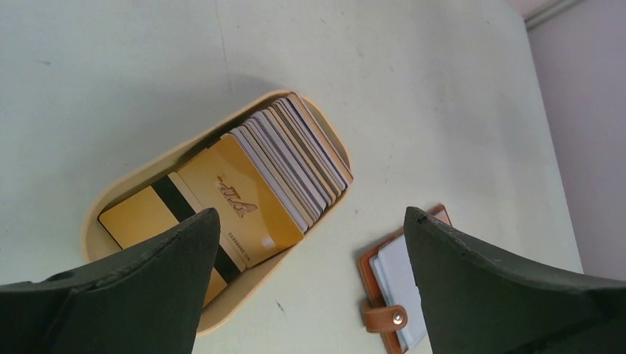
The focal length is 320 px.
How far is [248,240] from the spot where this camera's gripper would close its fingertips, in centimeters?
9.2

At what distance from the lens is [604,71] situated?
2.029 ft

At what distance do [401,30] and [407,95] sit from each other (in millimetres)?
99

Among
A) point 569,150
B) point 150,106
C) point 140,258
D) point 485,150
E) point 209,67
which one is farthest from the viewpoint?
point 569,150

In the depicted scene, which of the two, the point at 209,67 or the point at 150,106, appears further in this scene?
the point at 209,67

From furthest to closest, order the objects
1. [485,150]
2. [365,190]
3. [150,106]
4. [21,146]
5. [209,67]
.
[485,150], [365,190], [209,67], [150,106], [21,146]

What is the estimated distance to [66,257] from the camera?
7.34 inches

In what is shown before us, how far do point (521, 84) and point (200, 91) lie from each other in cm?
61.8

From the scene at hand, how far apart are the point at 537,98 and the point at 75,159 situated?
76.5 centimetres

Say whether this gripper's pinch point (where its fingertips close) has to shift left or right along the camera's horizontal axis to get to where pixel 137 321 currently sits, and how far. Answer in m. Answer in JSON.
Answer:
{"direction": "left", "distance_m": 0.044}

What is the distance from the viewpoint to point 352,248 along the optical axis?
301 mm

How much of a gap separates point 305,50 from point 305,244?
0.197 m

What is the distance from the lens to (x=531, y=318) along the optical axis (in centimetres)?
6.2

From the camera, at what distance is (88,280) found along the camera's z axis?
0.069 meters

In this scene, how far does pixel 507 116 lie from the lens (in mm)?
544

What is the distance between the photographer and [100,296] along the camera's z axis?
66 millimetres

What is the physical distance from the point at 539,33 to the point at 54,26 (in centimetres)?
89.2

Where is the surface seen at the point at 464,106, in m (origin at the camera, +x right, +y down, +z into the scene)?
(0.226, -0.108, 0.475)

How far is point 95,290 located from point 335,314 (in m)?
0.239

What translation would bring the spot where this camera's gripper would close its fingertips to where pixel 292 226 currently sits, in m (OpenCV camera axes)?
(-0.013, 0.015, 0.065)

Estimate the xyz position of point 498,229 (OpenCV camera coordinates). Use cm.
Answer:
(26.1, 7.3, 44.7)

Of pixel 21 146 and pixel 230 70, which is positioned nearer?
pixel 21 146

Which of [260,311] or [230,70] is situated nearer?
[260,311]

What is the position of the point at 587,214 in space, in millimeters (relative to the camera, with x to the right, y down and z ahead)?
(541, 72, 622)

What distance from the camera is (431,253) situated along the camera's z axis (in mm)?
114

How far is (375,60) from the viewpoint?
0.385m

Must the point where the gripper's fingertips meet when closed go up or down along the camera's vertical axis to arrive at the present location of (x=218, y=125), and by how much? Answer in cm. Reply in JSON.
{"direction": "up", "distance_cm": 5.3}
